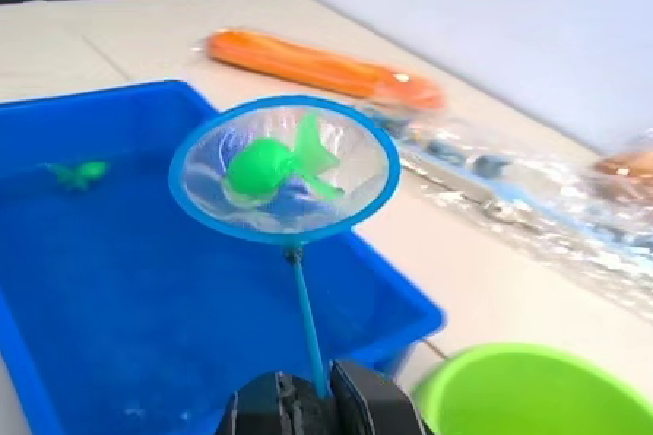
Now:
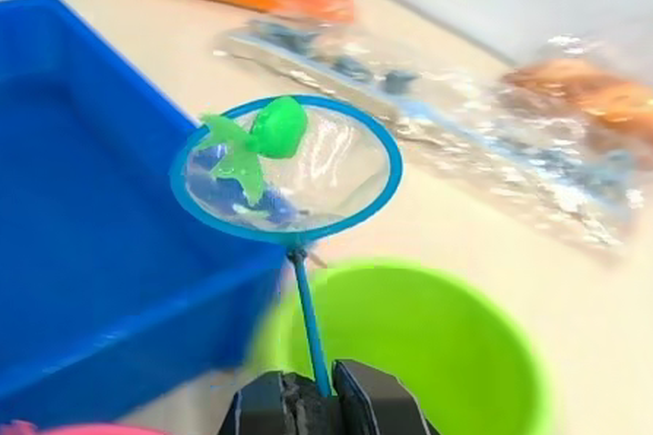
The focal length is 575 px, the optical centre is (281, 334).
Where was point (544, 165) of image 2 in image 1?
[644, 253]
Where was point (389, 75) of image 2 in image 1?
[480, 159]
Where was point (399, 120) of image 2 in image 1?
[494, 203]
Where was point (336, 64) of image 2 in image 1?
[429, 148]
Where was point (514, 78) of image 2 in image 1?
[606, 166]
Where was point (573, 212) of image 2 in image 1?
out of view
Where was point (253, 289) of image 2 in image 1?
[384, 368]
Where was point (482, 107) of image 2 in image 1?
[577, 194]
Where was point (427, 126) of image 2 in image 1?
[522, 210]
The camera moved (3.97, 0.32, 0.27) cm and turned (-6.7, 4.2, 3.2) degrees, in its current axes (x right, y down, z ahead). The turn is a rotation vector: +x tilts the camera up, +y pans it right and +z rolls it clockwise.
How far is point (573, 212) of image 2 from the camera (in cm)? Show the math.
Match in image 1: out of view, so can't triangulate
Depth: about 44.1 cm
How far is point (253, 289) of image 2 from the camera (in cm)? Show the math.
Match in image 1: (384, 368)
Lens distortion: small
With the camera's turn undone = (384, 368) rotated by (6.7, -4.2, -3.2) degrees = (341, 296)
Disparity in x = 341 - 253 = 88 px
Pixels from centre = 341 - 281 = 60 px
Depth = (focal length * move right - pixels from centre * move ahead) / disparity = (575 * 3.97 - 60 * 0.27) / 88 = (2282.75 - 16.2) / 88 = 2266.55 / 88 = 25.8 cm
